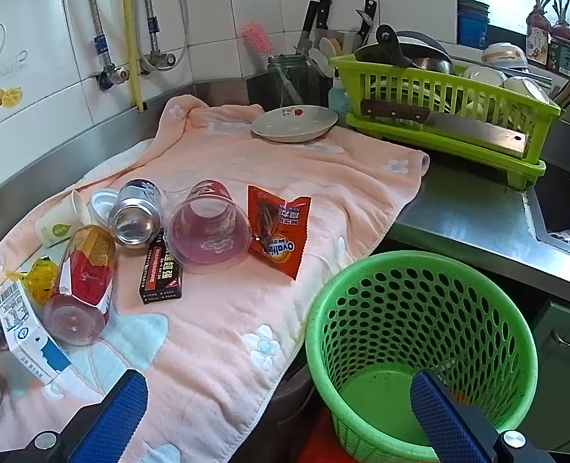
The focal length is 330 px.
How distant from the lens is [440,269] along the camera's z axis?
1.308ft

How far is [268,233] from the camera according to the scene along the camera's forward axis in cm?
34.2

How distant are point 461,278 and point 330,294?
0.18m

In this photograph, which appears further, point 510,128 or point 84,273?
point 510,128

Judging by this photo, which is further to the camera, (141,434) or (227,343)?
(227,343)

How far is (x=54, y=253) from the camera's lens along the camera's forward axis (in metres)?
0.42

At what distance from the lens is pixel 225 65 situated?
73.8cm

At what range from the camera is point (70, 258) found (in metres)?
0.29

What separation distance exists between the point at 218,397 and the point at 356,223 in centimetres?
28.0

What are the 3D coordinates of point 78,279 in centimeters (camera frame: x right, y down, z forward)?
(-19.8, 4.0, 26.4)

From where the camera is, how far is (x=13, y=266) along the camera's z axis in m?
0.39

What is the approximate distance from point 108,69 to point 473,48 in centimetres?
83.5

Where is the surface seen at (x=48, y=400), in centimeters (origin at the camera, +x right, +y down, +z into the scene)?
(-23.3, 15.5, 22.3)

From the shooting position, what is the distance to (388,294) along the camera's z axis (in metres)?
0.43

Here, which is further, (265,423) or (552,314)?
(265,423)

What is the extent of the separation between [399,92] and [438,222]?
24.9 cm

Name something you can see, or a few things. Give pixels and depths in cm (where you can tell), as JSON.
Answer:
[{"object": "green dish rack", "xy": [446, 106], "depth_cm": 49.6}, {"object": "green mesh basket", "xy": [420, 344]}, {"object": "plate", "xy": [296, 125], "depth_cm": 69.2}]

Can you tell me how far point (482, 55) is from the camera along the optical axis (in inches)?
21.35
